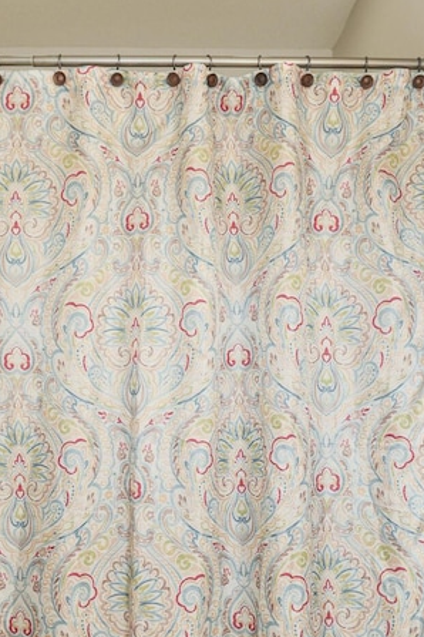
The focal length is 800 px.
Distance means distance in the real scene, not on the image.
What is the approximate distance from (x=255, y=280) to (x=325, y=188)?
0.90 ft

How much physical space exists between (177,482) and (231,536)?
7.4 inches

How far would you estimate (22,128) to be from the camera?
1.92 meters

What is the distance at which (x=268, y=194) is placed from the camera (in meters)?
1.95

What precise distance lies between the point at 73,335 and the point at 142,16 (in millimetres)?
1536

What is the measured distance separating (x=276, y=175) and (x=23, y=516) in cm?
100

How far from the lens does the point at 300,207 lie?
1950mm

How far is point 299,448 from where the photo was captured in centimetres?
188

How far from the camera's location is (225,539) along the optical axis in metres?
1.92

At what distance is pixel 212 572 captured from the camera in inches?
74.7

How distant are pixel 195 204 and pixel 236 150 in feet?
0.58

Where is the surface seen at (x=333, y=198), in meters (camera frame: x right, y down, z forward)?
(0.29, -0.29, 1.97)

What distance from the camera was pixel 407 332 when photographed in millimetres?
1962

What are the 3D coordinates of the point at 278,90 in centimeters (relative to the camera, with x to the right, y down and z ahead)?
(15, -54, 194)

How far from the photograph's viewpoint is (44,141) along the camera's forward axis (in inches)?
75.7

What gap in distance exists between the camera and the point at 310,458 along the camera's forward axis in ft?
6.31

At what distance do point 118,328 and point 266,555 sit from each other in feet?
2.06

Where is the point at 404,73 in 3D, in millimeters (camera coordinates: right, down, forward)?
(460, -589, 1987)
